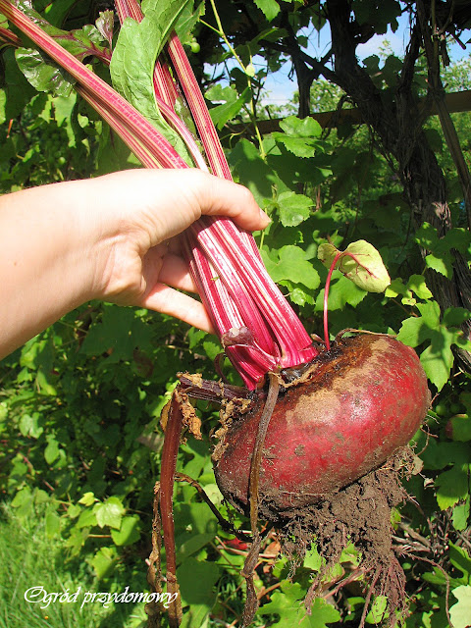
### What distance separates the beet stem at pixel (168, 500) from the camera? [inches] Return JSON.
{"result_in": 14.8}

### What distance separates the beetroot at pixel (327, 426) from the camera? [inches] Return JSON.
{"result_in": 13.8}

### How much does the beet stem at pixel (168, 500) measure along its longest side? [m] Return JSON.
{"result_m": 0.135}

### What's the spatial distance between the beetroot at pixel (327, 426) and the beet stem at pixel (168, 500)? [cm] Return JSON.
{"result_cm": 10.2}

